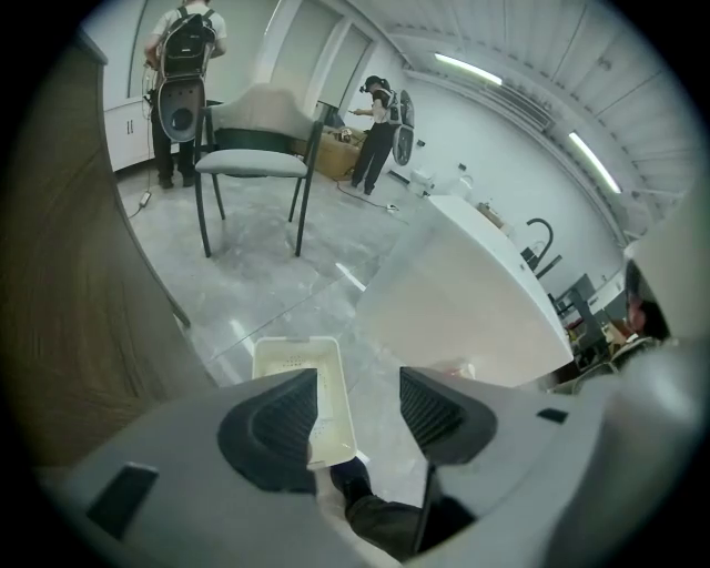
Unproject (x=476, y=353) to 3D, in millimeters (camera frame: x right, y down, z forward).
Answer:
(425, 243, 504)

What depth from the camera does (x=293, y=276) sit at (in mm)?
789

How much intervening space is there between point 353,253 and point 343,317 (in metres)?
0.49

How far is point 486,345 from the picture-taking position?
1.545ft

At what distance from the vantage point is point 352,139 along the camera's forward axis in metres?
1.72

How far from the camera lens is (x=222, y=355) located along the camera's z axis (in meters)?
0.46

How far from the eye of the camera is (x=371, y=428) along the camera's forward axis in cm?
50.6

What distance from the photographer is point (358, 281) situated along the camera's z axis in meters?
0.95

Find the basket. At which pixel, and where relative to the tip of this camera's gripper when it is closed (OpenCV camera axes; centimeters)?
[294,356], offset (-21.9, 18.3, 40.4)

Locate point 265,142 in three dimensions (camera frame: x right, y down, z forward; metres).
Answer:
(-1.145, -1.783, 1.540)

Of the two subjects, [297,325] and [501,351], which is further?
[297,325]

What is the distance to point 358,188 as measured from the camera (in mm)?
2028

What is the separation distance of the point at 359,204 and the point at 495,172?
3.33m

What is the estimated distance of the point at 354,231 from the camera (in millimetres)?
1273

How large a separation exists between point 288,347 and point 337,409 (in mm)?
256

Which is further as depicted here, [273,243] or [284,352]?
[273,243]

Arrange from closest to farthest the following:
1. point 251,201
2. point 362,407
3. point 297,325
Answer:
point 362,407
point 297,325
point 251,201

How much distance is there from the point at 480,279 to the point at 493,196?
3.95 metres
